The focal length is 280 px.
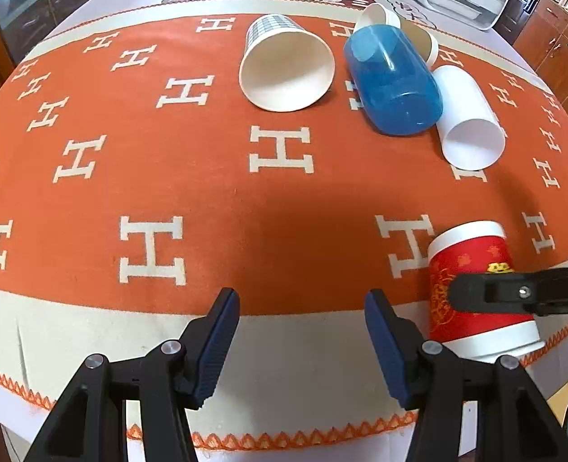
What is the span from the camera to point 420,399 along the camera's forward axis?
6.4 cm

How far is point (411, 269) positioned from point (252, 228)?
0.109 metres

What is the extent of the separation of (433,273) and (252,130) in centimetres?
16.6

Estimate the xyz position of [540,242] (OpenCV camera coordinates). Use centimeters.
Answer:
(26.1, 1.6, 19.3)

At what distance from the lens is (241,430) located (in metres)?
0.125

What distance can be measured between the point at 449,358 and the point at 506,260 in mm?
87

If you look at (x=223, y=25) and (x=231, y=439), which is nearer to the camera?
(x=231, y=439)

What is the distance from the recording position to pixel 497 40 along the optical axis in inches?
17.58

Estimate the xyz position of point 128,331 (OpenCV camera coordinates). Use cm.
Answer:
(-9.5, 6.1, 14.1)

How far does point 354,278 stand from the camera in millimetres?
167

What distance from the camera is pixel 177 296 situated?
0.154 metres

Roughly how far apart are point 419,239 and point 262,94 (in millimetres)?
166

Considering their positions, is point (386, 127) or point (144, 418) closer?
point (144, 418)

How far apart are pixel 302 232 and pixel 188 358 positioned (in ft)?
0.379

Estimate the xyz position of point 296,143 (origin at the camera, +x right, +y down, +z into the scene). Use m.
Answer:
(0.009, -0.067, 0.205)

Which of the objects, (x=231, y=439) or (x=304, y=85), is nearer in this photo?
(x=231, y=439)

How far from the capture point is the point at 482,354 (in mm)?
100

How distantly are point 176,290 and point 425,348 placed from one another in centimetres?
13.5

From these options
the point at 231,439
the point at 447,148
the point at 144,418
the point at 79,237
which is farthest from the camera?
the point at 447,148

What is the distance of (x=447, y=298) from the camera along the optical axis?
0.127m

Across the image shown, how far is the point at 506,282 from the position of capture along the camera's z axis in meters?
0.091

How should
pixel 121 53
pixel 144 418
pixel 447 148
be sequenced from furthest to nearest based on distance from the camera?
pixel 121 53 → pixel 447 148 → pixel 144 418

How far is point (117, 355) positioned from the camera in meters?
0.134
